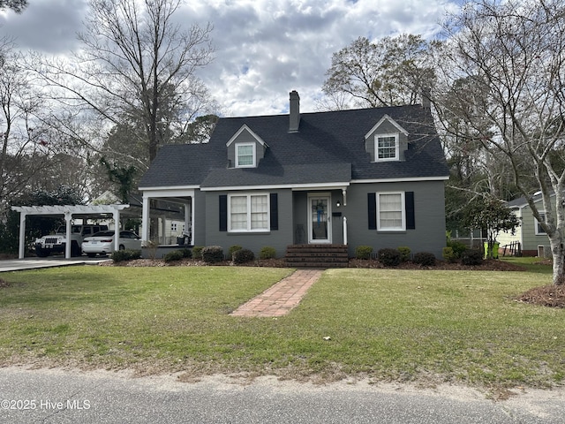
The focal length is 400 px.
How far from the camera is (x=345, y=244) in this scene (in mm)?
16156

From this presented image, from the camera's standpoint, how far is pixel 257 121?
2131cm

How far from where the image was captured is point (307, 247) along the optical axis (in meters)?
16.0

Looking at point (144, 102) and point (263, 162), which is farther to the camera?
point (144, 102)

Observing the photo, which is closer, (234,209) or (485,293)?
(485,293)

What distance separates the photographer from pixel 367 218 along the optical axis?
17016 mm

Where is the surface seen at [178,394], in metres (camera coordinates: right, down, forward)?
(-0.95, 1.67, 3.71)

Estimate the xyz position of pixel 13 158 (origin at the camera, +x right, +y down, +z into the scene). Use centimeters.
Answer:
(-1581, -314, 2377)

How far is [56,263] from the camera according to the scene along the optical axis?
1652cm

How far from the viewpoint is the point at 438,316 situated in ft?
21.1

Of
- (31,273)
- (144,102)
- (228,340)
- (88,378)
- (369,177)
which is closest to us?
(88,378)

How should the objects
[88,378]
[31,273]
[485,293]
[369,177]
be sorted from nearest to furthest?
[88,378] < [485,293] < [31,273] < [369,177]

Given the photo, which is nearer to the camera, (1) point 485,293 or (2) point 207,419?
(2) point 207,419

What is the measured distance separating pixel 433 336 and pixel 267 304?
3.35 metres

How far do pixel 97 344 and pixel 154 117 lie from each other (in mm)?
24288

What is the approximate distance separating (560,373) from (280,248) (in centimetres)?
1341

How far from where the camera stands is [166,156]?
21.0 meters

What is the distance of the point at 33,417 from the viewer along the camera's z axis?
131 inches

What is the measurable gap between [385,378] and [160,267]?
13159mm

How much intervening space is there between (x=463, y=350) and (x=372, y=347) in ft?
3.42

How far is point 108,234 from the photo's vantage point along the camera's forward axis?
20750 mm

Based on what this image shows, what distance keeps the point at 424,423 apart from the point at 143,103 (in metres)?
28.1

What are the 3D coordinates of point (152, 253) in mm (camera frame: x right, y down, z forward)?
(-5775, 1860, 17922)
